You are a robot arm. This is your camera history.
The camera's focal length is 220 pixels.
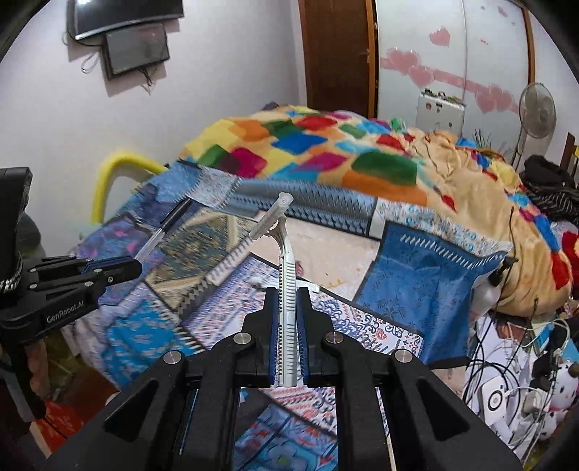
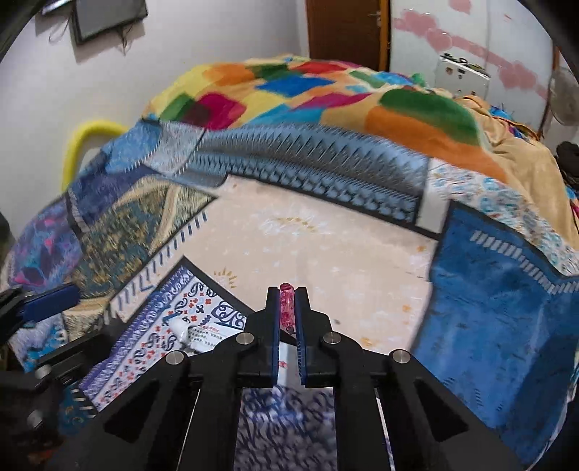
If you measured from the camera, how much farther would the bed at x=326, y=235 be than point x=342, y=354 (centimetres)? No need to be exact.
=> 13
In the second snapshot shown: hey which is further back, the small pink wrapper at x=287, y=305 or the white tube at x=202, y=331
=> white tube
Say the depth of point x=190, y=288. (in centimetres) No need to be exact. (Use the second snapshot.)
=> 17
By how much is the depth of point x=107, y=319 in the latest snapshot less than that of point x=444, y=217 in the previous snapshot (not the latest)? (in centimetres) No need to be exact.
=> 19
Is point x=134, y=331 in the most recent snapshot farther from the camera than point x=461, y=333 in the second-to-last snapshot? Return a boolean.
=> false
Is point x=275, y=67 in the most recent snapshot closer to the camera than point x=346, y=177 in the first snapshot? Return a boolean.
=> false
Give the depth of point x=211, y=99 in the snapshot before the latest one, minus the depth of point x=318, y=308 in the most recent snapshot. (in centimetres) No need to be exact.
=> 119
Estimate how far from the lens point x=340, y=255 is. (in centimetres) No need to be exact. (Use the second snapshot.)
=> 18
